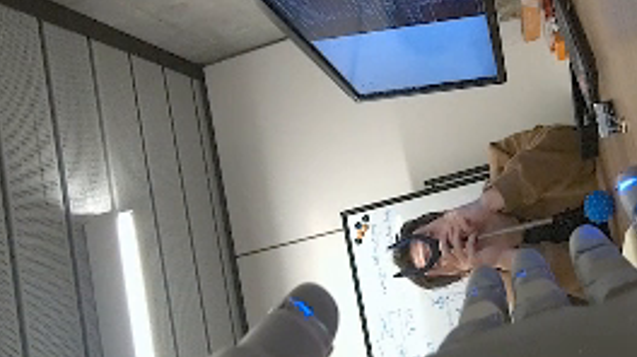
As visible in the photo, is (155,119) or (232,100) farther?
(232,100)

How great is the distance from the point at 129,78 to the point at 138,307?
87.6cm

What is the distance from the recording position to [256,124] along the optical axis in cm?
265.1

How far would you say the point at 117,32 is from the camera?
233.9 cm

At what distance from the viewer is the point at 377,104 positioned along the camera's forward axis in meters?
2.398

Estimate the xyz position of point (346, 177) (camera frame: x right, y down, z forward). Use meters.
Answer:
(0.143, -0.006, 2.433)

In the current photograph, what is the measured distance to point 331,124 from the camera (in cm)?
248.5

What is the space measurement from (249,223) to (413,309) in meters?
0.945

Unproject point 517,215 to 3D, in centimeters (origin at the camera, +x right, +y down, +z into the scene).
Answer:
(46.9, 8.1, 118.7)

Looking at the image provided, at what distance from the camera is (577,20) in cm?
89.7

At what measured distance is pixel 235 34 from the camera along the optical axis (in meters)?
2.493

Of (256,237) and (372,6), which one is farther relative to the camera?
(256,237)

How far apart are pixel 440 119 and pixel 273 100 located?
814mm

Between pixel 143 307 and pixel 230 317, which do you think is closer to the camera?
pixel 143 307

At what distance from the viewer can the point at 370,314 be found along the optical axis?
2.097m

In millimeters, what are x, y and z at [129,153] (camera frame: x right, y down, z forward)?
(-688, -89, 2230)

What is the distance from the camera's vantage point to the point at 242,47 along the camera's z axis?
262.4 cm

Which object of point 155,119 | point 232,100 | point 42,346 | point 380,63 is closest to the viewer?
point 380,63

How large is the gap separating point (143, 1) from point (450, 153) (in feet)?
4.239

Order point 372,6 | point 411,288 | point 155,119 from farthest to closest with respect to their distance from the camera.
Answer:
1. point 155,119
2. point 411,288
3. point 372,6

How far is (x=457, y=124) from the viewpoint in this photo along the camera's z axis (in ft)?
7.314

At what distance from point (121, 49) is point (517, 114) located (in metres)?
1.612

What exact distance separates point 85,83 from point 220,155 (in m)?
0.726
